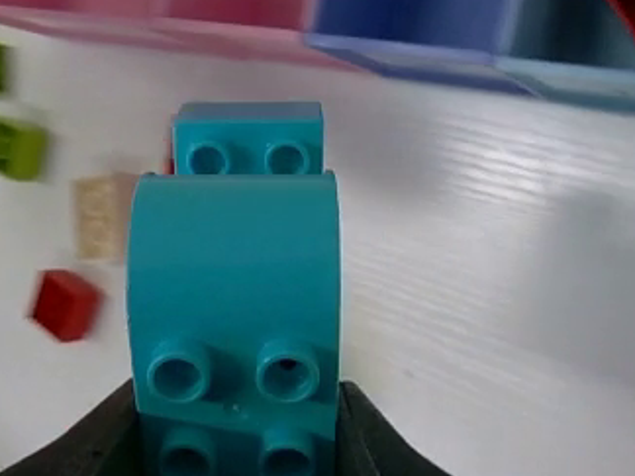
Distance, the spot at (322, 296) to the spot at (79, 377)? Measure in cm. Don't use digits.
thirty-seven centimetres
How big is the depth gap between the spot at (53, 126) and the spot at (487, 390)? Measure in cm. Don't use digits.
thirteen centimetres
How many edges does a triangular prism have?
A triangular prism has nine edges.
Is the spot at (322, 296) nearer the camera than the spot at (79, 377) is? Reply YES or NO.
YES
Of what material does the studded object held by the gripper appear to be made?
It appears to be made of plastic.
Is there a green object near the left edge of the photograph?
Yes, a green object is visible near the left edge.
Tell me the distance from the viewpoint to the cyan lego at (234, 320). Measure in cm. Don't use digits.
twelve centimetres
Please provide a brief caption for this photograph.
Toy bricks and colourful containers on a pale surface
